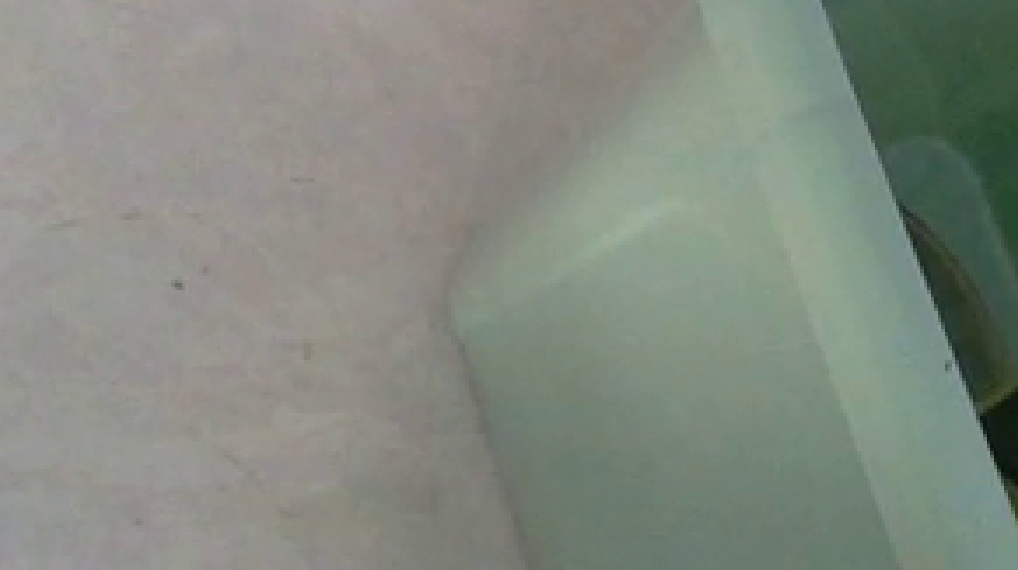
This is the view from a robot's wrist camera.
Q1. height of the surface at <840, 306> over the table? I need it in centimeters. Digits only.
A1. 18.8

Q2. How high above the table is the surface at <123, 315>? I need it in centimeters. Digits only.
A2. 0.0

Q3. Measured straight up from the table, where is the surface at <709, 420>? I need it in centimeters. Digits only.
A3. 12.1

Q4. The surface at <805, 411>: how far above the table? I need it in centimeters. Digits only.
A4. 15.5

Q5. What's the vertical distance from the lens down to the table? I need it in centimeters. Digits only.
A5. 33.5

